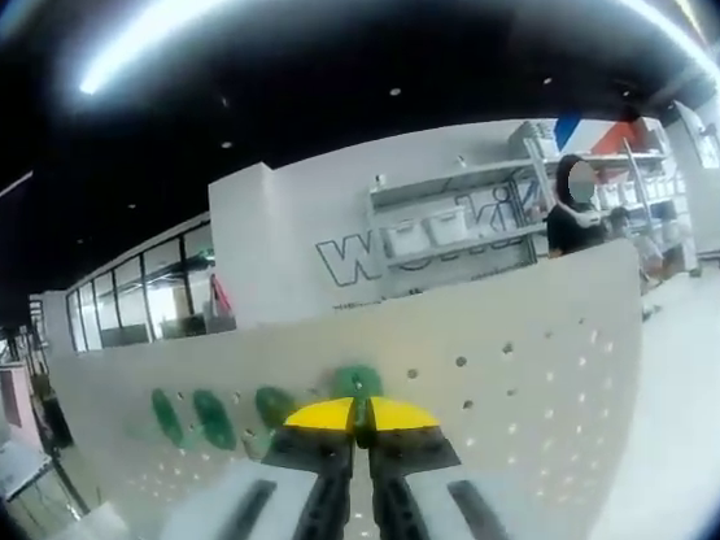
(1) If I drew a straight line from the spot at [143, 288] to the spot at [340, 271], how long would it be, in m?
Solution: 3.56
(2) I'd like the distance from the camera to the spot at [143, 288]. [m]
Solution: 3.54
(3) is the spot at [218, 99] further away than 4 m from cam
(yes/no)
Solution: No.
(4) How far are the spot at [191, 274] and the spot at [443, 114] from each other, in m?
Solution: 3.81
